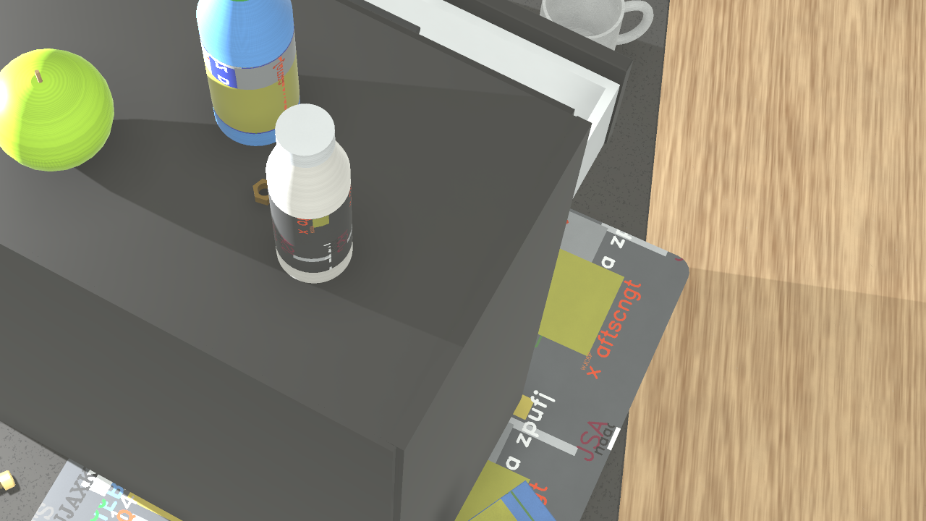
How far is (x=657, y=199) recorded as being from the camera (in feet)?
7.34

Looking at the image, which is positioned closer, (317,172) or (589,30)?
(317,172)

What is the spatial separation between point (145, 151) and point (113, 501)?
521mm

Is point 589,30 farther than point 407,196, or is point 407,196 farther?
point 589,30

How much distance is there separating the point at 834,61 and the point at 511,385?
1256mm

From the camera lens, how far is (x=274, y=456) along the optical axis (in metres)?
1.01

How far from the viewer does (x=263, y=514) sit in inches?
46.30

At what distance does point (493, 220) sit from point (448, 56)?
0.380 ft

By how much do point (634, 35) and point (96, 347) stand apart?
74.2cm

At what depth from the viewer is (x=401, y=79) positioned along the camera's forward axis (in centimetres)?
96.9

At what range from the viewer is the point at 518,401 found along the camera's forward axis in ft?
4.63

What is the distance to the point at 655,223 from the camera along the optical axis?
7.288 ft

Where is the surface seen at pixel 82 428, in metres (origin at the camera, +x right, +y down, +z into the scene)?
(-0.301, 0.133, 1.241)

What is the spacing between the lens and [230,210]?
926 mm

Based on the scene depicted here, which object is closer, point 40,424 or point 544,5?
point 40,424

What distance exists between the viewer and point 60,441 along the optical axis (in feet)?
4.38

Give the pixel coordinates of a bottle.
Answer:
(309, 195)

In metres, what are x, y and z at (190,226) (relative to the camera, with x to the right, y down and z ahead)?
(-0.160, -0.020, 0.920)
